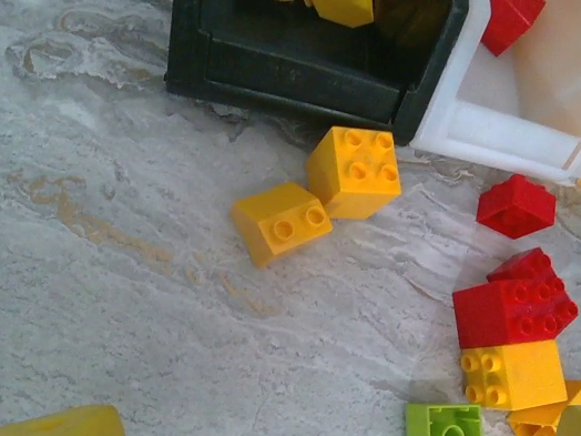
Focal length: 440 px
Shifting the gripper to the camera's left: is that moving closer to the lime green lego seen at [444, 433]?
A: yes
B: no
B
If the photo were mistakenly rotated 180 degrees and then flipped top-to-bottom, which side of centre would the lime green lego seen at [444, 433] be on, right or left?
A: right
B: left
B
